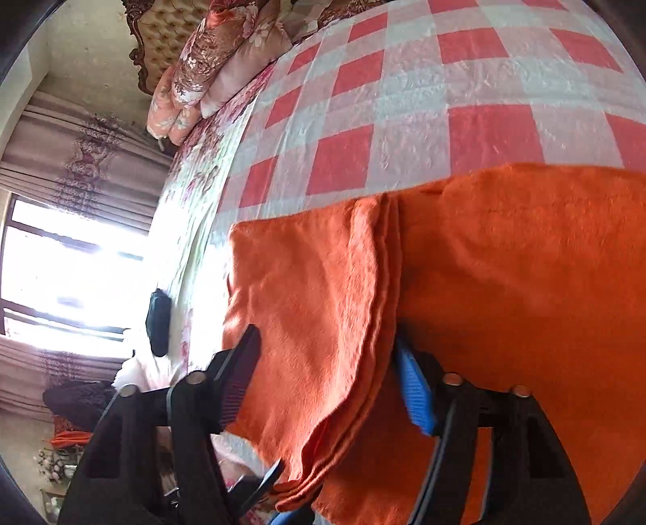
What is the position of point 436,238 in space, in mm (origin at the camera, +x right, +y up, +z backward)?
(48, 13, -100)

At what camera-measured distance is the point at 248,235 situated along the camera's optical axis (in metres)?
0.182

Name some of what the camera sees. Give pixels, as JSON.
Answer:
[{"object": "bright window", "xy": [61, 283]}]

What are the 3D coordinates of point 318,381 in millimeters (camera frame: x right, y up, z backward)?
(-3, -62, -126)

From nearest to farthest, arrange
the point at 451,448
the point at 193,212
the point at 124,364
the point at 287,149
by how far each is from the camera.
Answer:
the point at 451,448 < the point at 287,149 < the point at 193,212 < the point at 124,364

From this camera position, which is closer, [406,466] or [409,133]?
[406,466]

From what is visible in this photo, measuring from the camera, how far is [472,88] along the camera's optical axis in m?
0.111

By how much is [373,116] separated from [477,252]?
0.136 metres

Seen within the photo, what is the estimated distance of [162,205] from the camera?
4.372ft

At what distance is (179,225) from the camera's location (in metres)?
0.892

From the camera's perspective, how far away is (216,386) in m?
0.073

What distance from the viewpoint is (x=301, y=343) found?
0.143 m

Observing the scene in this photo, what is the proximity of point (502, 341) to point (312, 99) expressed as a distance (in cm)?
26.9

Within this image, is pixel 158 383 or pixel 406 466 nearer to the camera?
pixel 406 466

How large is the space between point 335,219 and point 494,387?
120 mm

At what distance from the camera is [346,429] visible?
88 mm

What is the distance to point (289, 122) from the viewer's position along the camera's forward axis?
240 mm

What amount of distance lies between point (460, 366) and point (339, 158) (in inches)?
6.37
